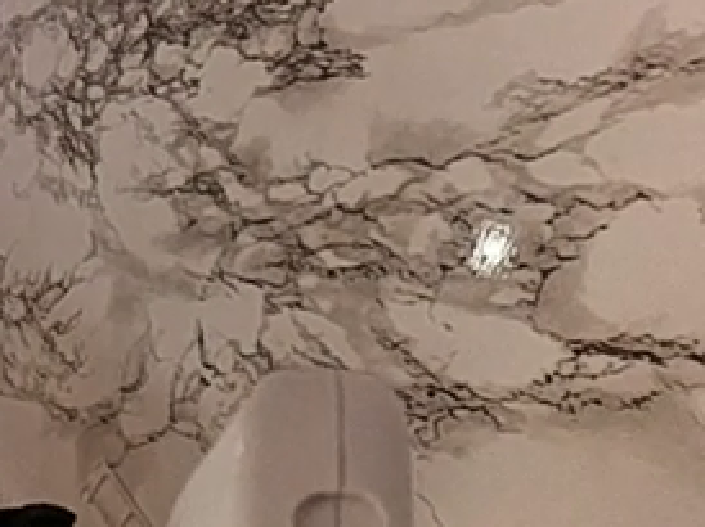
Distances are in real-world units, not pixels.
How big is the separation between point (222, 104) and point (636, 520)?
294mm

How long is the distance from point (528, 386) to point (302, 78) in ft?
0.638

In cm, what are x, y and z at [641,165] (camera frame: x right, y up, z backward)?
(9.3, 2.9, -27.4)

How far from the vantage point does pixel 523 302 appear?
0.289 meters

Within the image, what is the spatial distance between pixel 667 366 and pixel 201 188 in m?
0.252

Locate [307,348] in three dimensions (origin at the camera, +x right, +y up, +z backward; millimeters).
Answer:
(-17, -33, -345)

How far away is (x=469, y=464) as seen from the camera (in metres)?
0.281

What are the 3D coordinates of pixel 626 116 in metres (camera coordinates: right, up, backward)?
(0.092, 0.047, -0.283)

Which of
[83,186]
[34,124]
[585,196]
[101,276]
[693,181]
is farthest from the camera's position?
[34,124]

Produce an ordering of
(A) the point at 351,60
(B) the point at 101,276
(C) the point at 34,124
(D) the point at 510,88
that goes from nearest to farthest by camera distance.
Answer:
(D) the point at 510,88 → (A) the point at 351,60 → (B) the point at 101,276 → (C) the point at 34,124

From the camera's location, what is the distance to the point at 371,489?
0.235ft

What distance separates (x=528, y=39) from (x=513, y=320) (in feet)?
0.351

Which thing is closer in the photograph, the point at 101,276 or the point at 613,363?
the point at 613,363

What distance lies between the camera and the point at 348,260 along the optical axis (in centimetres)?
34.7

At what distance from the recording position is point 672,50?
10.95 inches

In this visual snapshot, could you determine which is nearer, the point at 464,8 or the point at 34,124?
the point at 464,8

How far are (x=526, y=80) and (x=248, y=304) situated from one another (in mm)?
149

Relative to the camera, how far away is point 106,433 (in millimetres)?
413

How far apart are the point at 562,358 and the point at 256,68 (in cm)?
23.3

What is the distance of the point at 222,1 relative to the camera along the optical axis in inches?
18.71

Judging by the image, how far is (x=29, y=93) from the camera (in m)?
0.616

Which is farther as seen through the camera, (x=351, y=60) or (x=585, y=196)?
(x=351, y=60)

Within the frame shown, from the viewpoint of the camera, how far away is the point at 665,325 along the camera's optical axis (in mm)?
253
